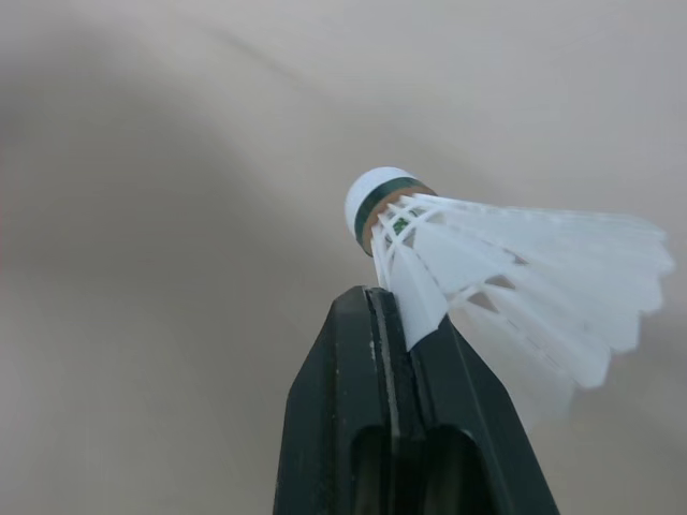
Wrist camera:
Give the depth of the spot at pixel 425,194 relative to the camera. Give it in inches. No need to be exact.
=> Depth: 4 inches.
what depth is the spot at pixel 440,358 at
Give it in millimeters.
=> Roughly 64 millimeters from the viewpoint.
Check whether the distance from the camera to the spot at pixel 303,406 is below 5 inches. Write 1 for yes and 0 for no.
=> 1
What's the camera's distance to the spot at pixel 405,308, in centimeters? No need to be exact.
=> Depth: 8 centimeters.
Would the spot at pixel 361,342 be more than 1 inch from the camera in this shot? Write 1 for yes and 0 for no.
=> 1
